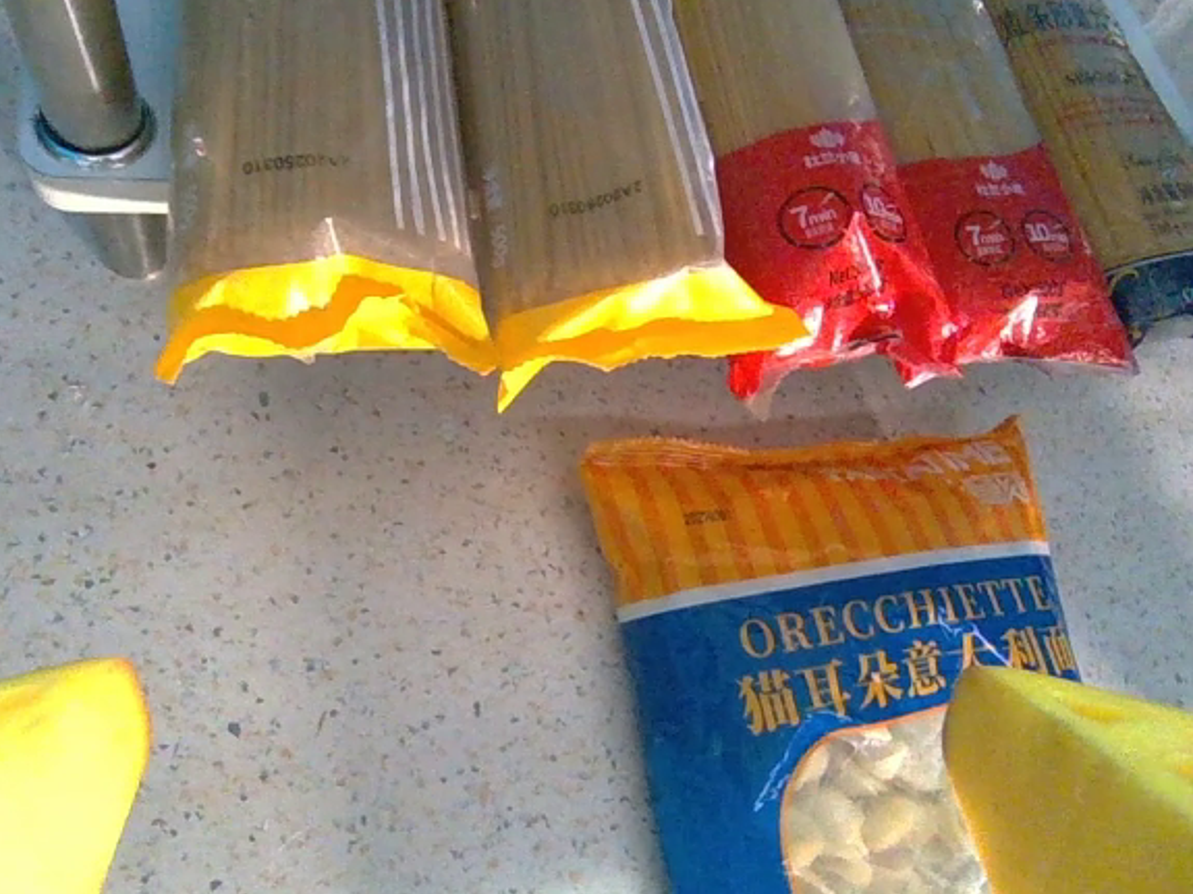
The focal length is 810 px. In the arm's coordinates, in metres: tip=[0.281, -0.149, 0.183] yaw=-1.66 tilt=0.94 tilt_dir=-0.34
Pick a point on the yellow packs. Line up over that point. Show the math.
Yellow packs: at (324, 123)
Going straight down, the gripper lands at: (364, 750)
Offset right in the picture ≈ -0.035 m
Offset up in the picture ≈ 0.146 m
Picture right, in the arm's axes = (cos(yaw), sin(yaw)) = (cos(-1.66), sin(-1.66)) = (-0.089, -0.996)
Picture up, in the arm's axes = (-sin(yaw), cos(yaw)) = (0.996, -0.089)
Move = offset right * picture right + offset up * picture up = -0.035 * (-0.089, -0.996) + 0.146 * (0.996, -0.089) = (0.149, 0.022) m
New position = tip + move = (0.281, -0.149) + (0.149, 0.022) = (0.430, -0.127) m
Distance to move = sqrt(0.149^2 + 0.022^2) = 0.151 m
Lined up before the move (within 0.02 m)? 0.151 >= 0.02, so no
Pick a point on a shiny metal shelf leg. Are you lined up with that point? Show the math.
Shiny metal shelf leg: at (75, 61)
Going straight down, the gripper lands at: (364, 750)
Offset right in the picture ≈ -0.094 m
Offset up in the picture ≈ 0.147 m
Picture right, in the arm's axes = (cos(yaw), sin(yaw)) = (cos(-1.66), sin(-1.66)) = (-0.089, -0.996)
Picture up, in the arm's axes = (-sin(yaw), cos(yaw)) = (0.996, -0.089)
Move = offset right * picture right + offset up * picture up = -0.094 * (-0.089, -0.996) + 0.147 * (0.996, -0.089) = (0.155, 0.081) m
New position = tip + move = (0.281, -0.149) + (0.155, 0.081) = (0.436, -0.068) m
Distance to move = sqrt(0.155^2 + 0.081^2) = 0.175 m
Lined up (within 0.02 m)? 0.175 >= 0.02, so no
